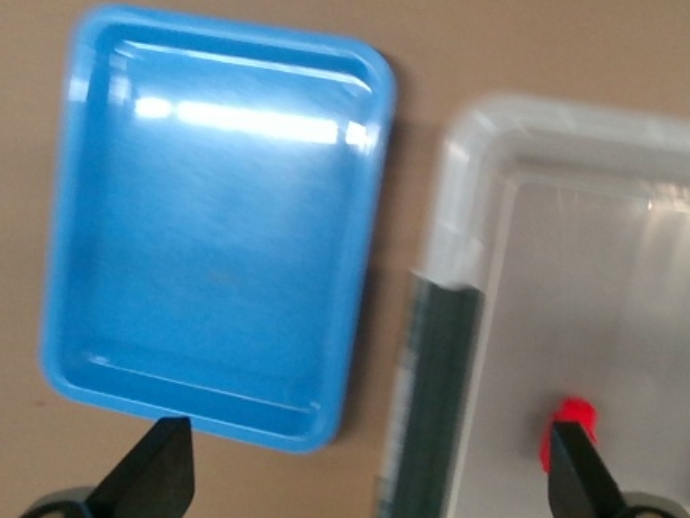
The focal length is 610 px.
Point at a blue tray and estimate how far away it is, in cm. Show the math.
Pixel: (224, 144)
Edges: (56, 200), (366, 253)
Span in the image = √((366 − 56)² + (253 − 200)²) = 314 px
Actual span ≈ 26.3 cm
Depth = focal length × actual span / span in the image = 610 × 26.3 / 314 = 51.1 cm
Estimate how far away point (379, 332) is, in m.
0.50
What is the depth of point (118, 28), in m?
0.49
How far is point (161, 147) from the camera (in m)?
0.51
